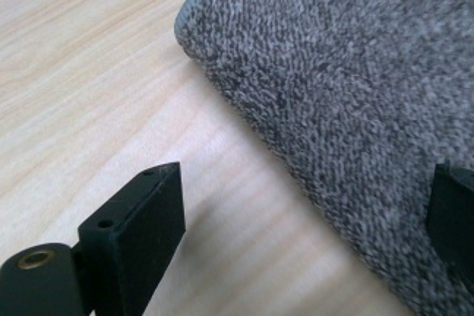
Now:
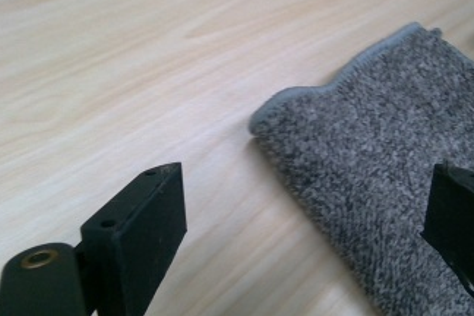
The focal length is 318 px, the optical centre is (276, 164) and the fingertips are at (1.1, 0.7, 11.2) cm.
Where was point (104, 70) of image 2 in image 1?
[80, 13]
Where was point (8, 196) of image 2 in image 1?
out of view
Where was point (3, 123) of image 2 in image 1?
out of view
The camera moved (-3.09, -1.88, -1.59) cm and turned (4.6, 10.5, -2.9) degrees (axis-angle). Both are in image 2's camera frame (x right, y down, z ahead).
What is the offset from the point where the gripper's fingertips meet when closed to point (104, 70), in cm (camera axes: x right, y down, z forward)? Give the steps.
In image 1: (80, 13)
Lens distortion: small
With the camera's turn undone = (80, 13) rotated by (-4.6, -10.5, 2.9) degrees = (7, 13)
Parallax in x = 7 - 104 = -97 px
Pixels from centre = 7 - 276 = -269 px
Depth = (focal length · move right - pixels from centre · move ahead) / parallax = (318 · (-3.09) - (-269) · (-1.59)) / (-97) = (-982.62 - 427.71) / (-97) = -1410.33 / (-97) = 14.5 cm
Right of the camera = (x - centre x) · depth / focal length = (104 - 276) · 14.5 / 318 = -7.8 cm
Down from the camera = (y - centre y) · depth / focal length = (70 - 164) · 14.5 / 318 = -4.3 cm
Offset = (right, down, depth) - fingertips = (-7.8, -4.3, 14.5) - (1.1, 0.7, 11.2) = (-8.9, -5.0, 3.3) cm
Between the fingers? no
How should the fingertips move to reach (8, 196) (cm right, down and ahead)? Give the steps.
In image 1: out of view, so can't triangulate
Estimated depth ≈ 11.6 cm
Right of the camera = (x - centre x) · depth / focal length = (8 - 276) · 11.6 / 318 = -9.8 cm
Down from the camera = (y - centre y) · depth / focal length = (196 - 164) · 11.6 / 318 = 1.2 cm
Offset = (right, down, depth) - fingertips = (-9.8, 1.2, 11.6) - (1.1, 0.7, 11.2) = (-10.9, 0.5, 0.4) cm
Between the fingers? no
